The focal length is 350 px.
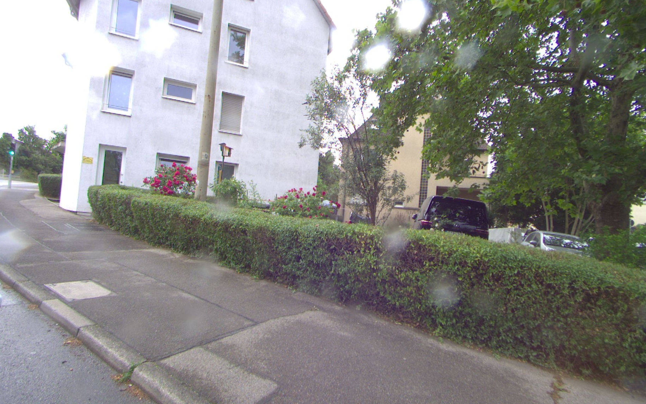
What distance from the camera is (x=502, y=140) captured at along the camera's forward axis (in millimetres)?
7365

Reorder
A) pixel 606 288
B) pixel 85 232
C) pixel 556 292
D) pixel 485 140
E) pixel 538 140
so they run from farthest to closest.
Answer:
pixel 85 232, pixel 485 140, pixel 538 140, pixel 556 292, pixel 606 288

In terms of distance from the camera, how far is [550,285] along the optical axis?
3264mm

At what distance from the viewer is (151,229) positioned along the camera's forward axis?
786 cm

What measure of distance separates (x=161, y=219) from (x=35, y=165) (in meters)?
74.8

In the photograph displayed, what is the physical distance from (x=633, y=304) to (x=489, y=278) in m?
1.14

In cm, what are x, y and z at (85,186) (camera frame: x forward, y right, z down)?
(1230, -829, -52)

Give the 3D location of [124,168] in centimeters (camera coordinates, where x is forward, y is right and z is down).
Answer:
(1298, -733, -120)

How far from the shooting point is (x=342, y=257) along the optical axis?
514 centimetres

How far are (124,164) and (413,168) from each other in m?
19.5

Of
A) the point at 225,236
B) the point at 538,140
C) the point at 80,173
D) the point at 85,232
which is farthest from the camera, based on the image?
the point at 80,173

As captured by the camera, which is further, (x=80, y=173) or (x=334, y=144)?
(x=80, y=173)

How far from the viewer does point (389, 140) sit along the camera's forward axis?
8130 mm

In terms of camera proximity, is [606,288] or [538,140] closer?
[606,288]

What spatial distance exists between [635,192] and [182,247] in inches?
331

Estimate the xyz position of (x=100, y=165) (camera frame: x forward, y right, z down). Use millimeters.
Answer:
(12662, -8003, -1245)

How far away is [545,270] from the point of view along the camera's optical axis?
3.24 m

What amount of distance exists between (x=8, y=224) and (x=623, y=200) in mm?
14307

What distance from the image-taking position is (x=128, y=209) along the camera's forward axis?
8.70 m

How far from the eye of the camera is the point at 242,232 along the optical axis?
233 inches

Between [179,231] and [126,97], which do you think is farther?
[126,97]

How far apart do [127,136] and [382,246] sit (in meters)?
11.9

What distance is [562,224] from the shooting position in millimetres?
20524
